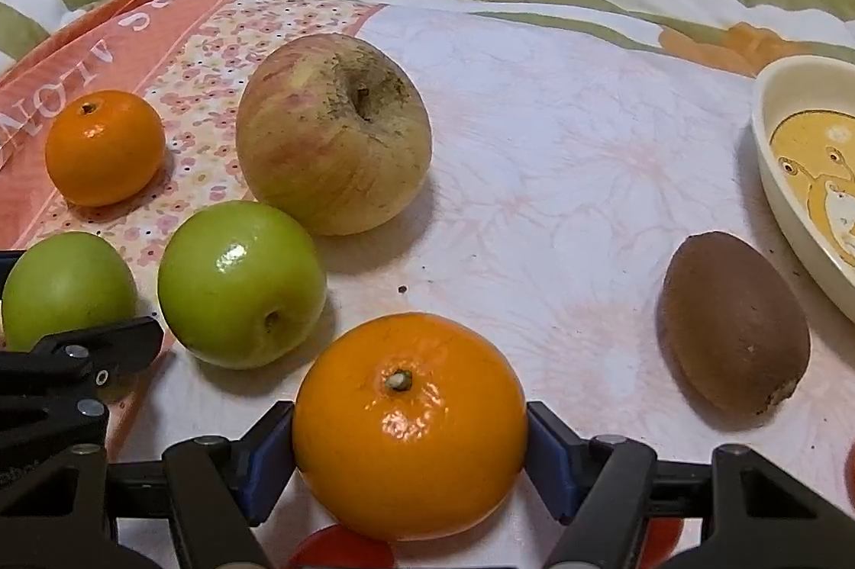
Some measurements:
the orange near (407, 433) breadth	52 mm.
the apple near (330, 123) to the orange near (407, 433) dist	101 mm.
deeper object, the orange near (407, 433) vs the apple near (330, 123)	The apple.
